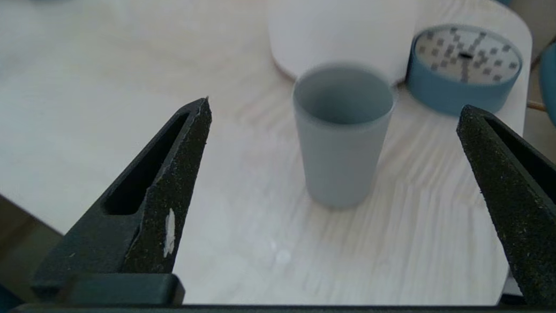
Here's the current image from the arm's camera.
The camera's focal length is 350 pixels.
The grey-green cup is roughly 2.7 inches across.
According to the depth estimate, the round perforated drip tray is 15.8 inches from the camera.
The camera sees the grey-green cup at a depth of 9.7 inches.
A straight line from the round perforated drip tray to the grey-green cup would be 9.1 inches long.
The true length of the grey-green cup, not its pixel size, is 5.1 inches.
